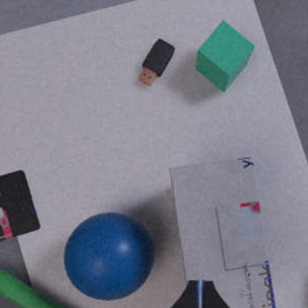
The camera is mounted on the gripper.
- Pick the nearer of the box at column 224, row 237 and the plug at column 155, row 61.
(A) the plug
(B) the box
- (B) the box
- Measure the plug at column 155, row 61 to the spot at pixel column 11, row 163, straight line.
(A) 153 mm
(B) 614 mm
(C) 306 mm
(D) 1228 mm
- (A) 153 mm
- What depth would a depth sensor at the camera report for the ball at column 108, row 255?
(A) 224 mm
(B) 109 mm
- (A) 224 mm
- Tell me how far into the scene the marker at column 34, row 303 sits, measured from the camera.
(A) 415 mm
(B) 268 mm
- (B) 268 mm
